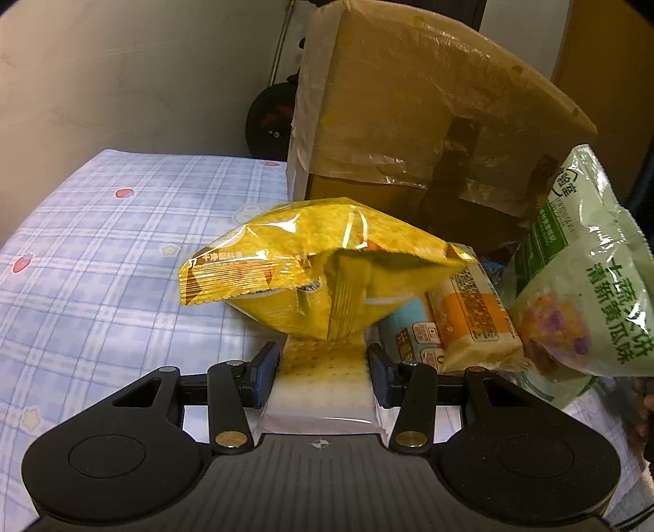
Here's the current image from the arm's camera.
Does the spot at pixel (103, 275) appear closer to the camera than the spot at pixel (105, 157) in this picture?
yes
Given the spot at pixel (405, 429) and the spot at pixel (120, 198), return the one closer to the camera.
the spot at pixel (405, 429)
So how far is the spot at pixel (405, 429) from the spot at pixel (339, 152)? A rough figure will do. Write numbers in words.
twenty centimetres
